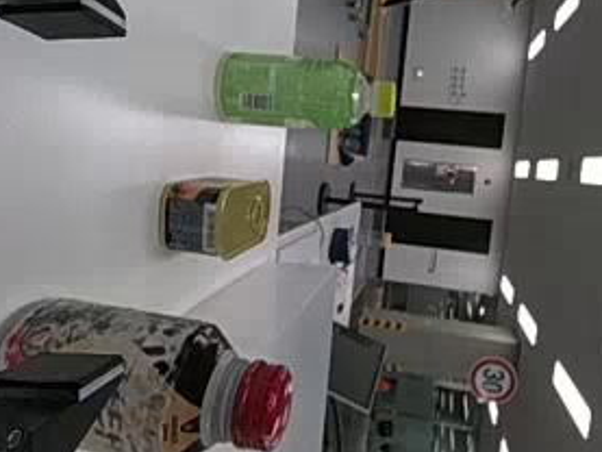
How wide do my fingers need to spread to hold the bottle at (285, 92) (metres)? 0.056 metres
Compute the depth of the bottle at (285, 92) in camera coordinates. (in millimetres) 388 millimetres
